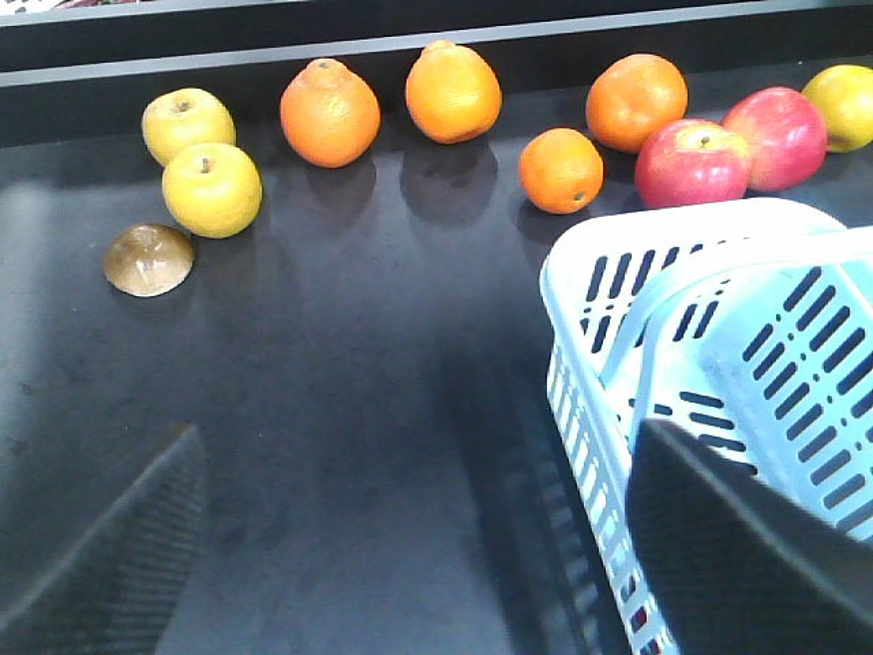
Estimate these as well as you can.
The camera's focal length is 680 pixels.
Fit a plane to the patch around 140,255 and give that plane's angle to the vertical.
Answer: 69°.
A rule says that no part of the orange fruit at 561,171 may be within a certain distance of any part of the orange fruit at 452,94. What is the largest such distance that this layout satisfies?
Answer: 5.8 centimetres.
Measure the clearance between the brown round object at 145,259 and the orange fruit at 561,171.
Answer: 29.3 centimetres.
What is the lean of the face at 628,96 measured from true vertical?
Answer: 41°.
